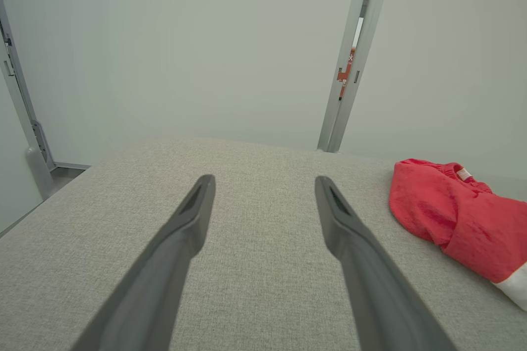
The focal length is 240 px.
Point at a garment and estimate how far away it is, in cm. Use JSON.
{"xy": [505, 238], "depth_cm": 22.2}
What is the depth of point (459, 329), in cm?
19.9
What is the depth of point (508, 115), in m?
0.73
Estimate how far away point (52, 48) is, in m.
0.69
